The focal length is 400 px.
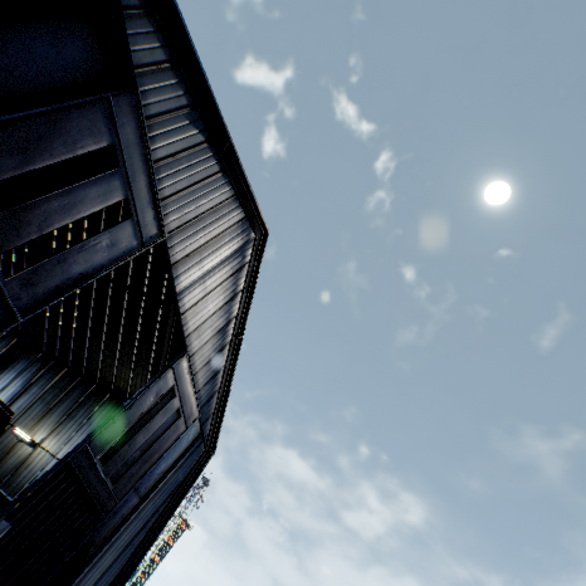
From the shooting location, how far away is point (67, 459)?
1300cm

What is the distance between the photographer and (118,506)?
16665 mm

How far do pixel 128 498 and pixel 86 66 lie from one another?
54.5 feet

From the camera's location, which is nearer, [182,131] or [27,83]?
[27,83]

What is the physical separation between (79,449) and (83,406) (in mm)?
13661

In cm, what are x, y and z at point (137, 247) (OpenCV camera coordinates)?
(-527, -147, 1319)

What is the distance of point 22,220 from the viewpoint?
31.7ft

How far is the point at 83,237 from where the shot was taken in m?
25.7

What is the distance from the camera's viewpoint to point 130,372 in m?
24.9

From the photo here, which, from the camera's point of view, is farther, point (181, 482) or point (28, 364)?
point (28, 364)

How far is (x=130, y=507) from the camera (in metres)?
17.4

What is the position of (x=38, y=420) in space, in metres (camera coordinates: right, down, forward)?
(-16.79, 8.31, 24.75)

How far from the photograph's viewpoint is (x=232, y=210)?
17.6m

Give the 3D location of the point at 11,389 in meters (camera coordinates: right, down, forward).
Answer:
(-19.80, 6.71, 26.58)

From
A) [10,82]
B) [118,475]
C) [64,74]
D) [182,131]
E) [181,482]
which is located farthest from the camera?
[181,482]

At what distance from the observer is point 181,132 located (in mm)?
13693

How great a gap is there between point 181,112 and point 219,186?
3368mm

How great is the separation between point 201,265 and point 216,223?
6.16 feet

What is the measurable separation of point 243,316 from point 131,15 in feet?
43.8

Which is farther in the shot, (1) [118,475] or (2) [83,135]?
(1) [118,475]

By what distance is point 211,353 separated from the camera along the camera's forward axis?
776 inches

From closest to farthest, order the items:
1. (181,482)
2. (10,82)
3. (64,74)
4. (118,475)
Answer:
1. (10,82)
2. (64,74)
3. (118,475)
4. (181,482)

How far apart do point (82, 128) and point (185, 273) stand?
6.66 metres
